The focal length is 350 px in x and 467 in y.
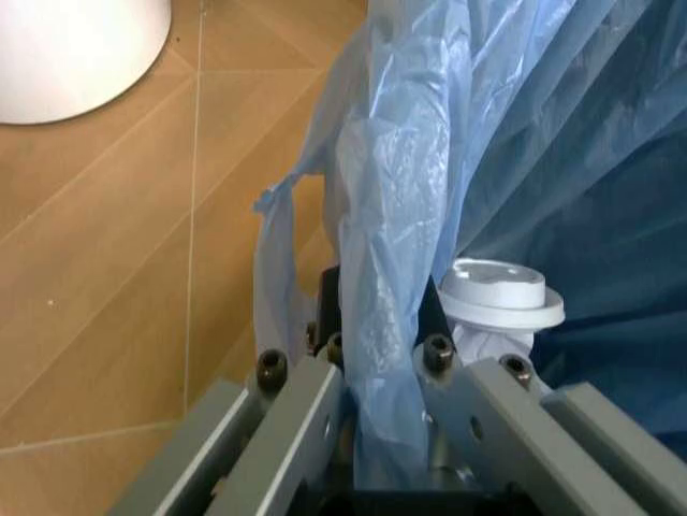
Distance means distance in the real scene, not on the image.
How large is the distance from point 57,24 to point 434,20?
1.682ft

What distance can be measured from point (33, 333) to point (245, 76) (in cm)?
38.8

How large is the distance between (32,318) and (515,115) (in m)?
0.510

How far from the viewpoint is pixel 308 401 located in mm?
73

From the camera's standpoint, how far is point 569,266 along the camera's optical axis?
0.224m

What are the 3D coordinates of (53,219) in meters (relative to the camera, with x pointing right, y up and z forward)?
(-0.369, 0.039, 0.447)

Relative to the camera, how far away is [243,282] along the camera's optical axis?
0.445 meters

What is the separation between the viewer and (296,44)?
1.992ft

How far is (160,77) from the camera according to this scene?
1.798ft

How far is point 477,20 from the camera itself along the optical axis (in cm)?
10.9

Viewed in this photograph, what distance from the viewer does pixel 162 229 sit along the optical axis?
459mm

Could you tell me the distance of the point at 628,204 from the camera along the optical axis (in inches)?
7.45

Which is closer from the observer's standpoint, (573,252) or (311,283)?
(573,252)

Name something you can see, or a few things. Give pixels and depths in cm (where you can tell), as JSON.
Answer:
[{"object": "light-blue bag", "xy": [397, 323]}, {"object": "white disc", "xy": [501, 292], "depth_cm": 21.1}]

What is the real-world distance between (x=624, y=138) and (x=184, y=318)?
1.392 feet

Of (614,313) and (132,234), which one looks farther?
(132,234)

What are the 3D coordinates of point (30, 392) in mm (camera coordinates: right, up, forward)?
(-333, -108, 375)

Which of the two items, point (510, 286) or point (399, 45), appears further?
point (510, 286)
